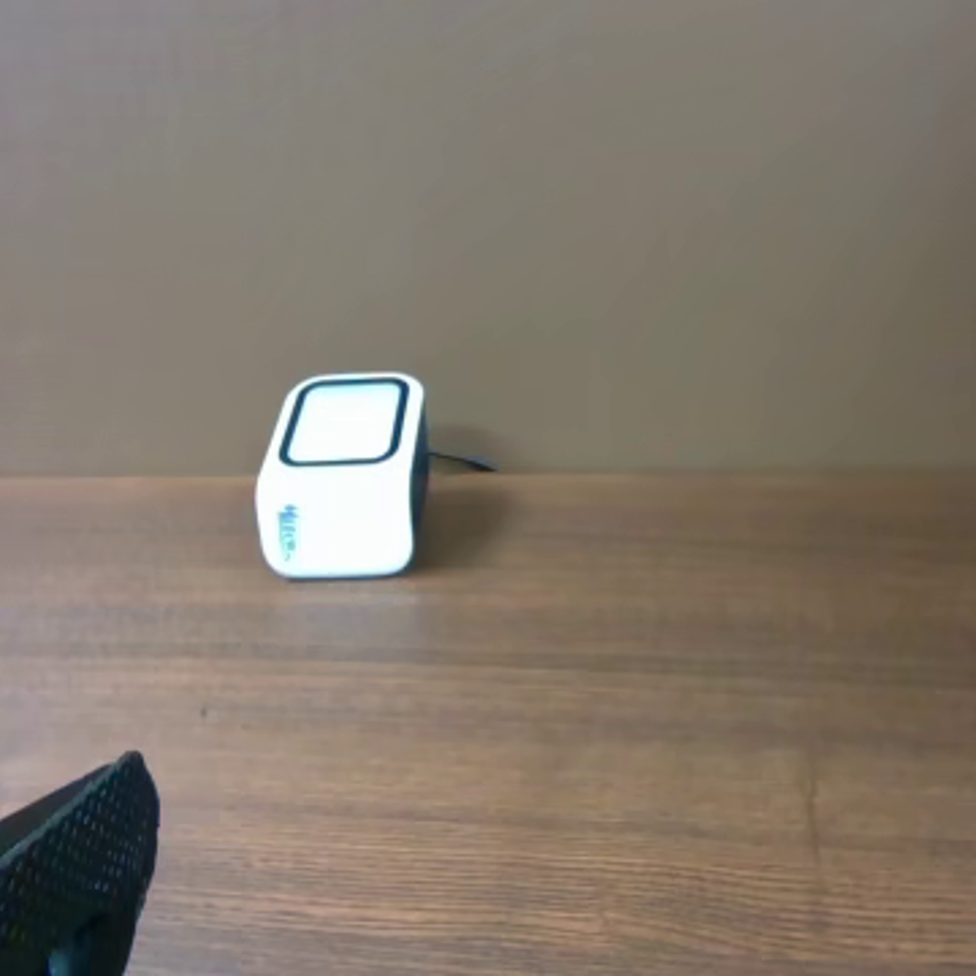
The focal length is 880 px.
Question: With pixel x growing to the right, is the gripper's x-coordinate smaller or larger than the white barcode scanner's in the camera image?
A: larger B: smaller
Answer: A

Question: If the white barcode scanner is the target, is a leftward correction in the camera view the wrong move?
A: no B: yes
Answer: A

